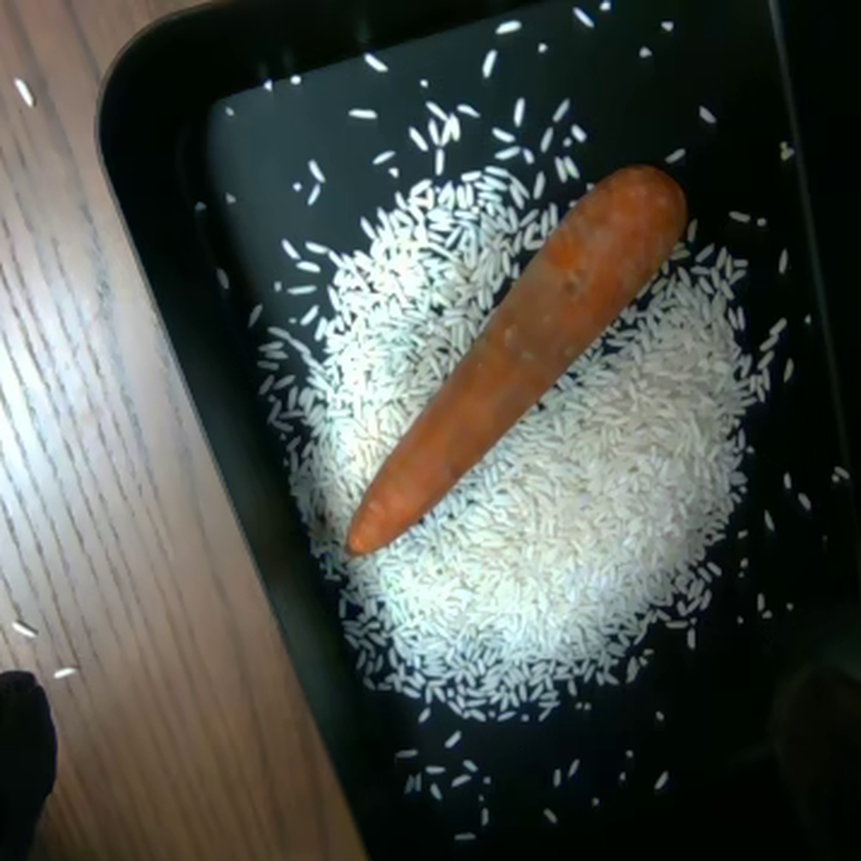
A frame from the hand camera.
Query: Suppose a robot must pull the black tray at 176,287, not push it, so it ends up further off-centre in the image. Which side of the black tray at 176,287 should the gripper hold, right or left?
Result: Left.
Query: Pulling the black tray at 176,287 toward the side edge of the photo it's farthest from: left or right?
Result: Right.
